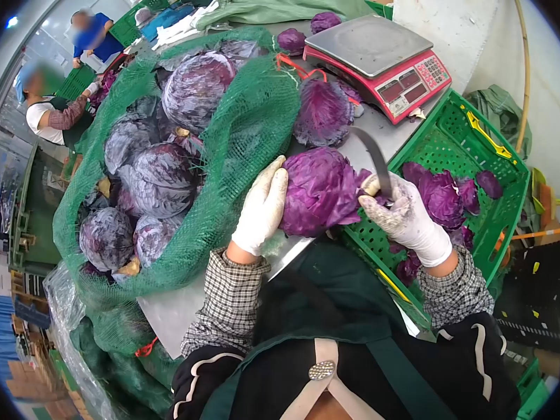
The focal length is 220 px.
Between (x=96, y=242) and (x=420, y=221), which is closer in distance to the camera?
(x=420, y=221)

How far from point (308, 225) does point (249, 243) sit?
0.276 ft

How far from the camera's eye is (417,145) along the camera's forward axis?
626 mm

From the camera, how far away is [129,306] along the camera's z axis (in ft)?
1.713

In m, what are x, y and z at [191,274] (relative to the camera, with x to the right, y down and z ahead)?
(-0.156, 0.114, 0.346)

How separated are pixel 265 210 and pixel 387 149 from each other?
31.2 centimetres

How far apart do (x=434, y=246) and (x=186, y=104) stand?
386 mm

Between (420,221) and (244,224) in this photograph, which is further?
(244,224)

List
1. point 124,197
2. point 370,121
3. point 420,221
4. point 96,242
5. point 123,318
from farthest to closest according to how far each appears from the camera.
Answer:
point 123,318, point 370,121, point 124,197, point 96,242, point 420,221

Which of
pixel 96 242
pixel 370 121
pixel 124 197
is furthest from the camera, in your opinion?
pixel 370 121

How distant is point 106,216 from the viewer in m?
0.305

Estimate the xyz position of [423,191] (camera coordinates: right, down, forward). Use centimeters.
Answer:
(44.1, -5.9, 55.1)

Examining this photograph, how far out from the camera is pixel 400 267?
54.7 centimetres

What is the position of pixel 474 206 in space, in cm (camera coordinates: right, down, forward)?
(67.8, -1.4, 51.6)

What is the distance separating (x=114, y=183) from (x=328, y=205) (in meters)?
0.455

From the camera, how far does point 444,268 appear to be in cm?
21.8

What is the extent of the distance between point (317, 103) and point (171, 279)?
471 millimetres

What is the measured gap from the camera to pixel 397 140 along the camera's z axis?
0.407m

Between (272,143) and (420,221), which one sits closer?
(420,221)

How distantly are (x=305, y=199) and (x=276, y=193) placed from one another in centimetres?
4.0

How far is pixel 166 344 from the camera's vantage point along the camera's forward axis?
1.351 ft

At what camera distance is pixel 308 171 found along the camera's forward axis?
0.282 metres

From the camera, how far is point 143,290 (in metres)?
0.376
